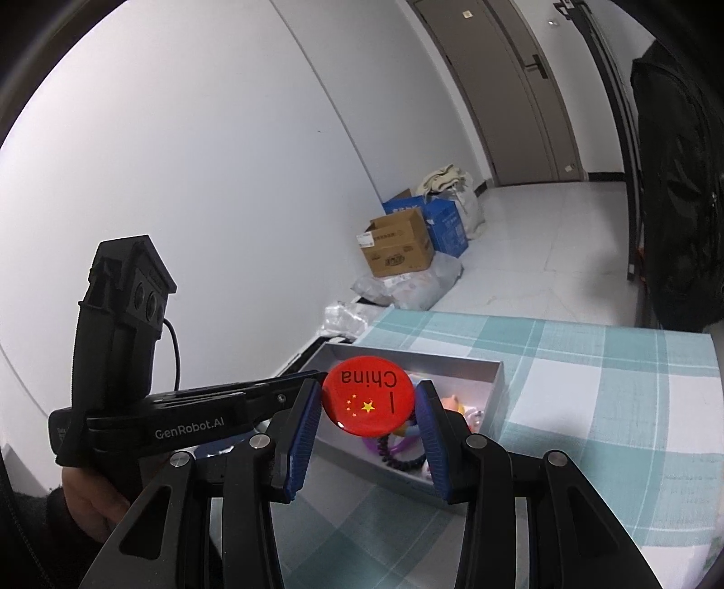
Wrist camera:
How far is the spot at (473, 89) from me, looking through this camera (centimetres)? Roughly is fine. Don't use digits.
One hundred sixty-one centimetres.

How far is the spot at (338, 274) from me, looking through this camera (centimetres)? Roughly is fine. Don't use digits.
One hundred nineteen centimetres.

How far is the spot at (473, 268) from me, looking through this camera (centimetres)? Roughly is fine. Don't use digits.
One hundred twenty-two centimetres.

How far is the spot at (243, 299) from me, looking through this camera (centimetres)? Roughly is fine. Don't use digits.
Ninety-three centimetres.

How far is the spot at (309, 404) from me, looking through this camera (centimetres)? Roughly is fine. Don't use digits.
Ten centimetres.

